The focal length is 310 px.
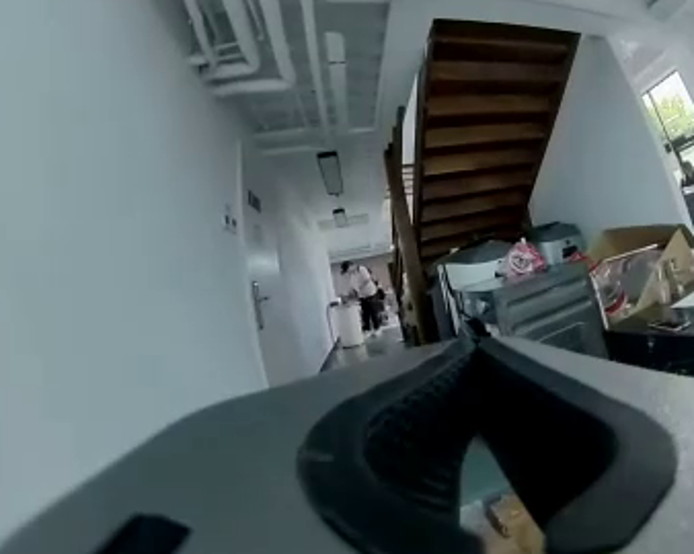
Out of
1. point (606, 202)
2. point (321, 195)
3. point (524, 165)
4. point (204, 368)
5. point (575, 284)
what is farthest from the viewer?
point (321, 195)

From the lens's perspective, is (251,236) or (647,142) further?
(251,236)

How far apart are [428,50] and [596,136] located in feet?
4.825

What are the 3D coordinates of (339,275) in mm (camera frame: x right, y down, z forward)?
(-128, -16, 5759)

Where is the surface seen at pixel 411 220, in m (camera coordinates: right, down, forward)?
(0.649, -0.573, 3.168)

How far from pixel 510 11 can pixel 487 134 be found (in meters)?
1.086

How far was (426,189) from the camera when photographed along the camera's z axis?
2.627 meters

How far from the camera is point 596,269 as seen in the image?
120.8 centimetres

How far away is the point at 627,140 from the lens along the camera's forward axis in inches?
54.87

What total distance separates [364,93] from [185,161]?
1666mm

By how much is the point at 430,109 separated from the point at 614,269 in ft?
5.413

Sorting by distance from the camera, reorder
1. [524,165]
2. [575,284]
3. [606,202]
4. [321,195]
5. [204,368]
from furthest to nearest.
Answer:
[321,195]
[524,165]
[606,202]
[204,368]
[575,284]

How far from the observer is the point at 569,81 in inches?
66.06

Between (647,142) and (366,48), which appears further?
(366,48)

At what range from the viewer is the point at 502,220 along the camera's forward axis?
120.24 inches

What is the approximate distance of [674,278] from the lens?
0.942 meters

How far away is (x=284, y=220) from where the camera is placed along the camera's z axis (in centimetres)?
366.1

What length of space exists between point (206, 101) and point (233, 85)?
191 millimetres

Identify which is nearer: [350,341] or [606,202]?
[606,202]

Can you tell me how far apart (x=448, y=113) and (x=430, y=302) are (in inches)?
73.94

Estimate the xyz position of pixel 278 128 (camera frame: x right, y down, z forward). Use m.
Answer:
(-0.685, -1.283, 2.703)

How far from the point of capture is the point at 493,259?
1.901 meters

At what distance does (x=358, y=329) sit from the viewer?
229.00 inches
